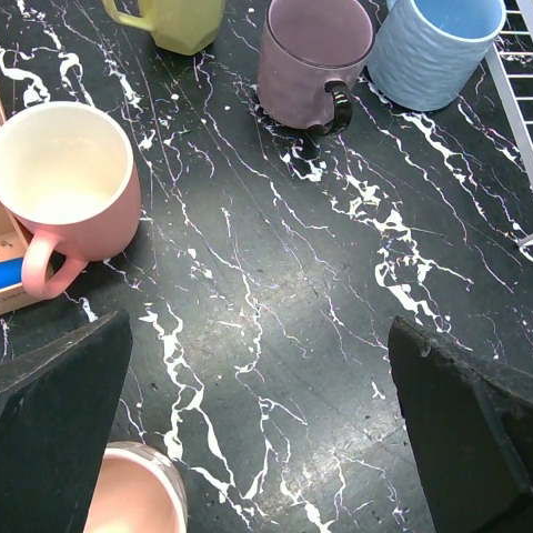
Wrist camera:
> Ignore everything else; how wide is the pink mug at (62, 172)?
72 mm, roughly.
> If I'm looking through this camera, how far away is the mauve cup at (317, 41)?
384 mm, roughly.
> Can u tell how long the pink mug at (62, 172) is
105 mm or so.
